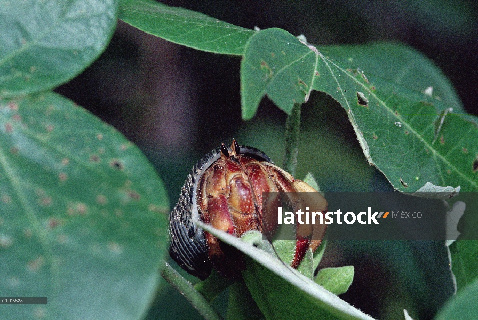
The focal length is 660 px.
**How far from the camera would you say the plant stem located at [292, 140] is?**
152 mm

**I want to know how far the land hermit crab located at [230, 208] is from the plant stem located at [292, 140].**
21 mm

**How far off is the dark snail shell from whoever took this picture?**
152 mm

